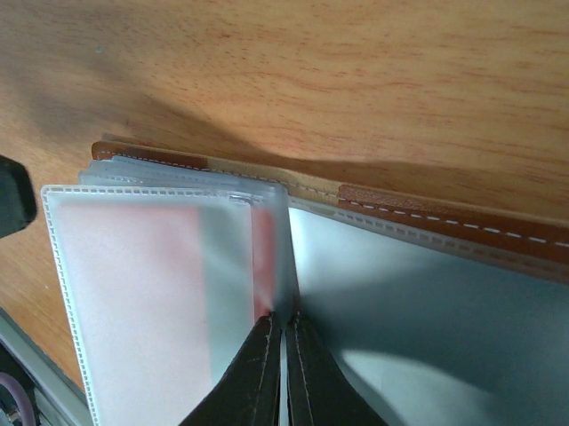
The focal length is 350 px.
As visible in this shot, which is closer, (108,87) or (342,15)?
(342,15)

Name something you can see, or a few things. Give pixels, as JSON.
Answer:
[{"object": "clear sleeve", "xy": [268, 240]}]

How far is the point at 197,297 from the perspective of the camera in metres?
0.093

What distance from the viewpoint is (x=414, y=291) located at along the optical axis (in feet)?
0.231

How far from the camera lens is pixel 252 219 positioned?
0.081m

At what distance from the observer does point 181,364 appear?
0.102m

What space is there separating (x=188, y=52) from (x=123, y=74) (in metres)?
0.031

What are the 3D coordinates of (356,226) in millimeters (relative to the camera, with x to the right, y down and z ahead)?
(16, 3, 73)

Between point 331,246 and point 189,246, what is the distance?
0.118ft

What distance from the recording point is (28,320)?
0.243 m

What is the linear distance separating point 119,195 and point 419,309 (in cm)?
7.3

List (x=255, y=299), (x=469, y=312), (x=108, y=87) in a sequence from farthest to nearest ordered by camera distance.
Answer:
(x=108, y=87), (x=255, y=299), (x=469, y=312)

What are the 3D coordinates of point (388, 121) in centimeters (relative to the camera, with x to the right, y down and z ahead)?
(2.1, -1.8, 7.0)

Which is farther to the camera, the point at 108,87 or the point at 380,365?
the point at 108,87

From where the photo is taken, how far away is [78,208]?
0.279 ft

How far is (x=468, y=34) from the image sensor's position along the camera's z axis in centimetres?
5.8

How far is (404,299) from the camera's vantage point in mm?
72

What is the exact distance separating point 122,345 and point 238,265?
4.6cm
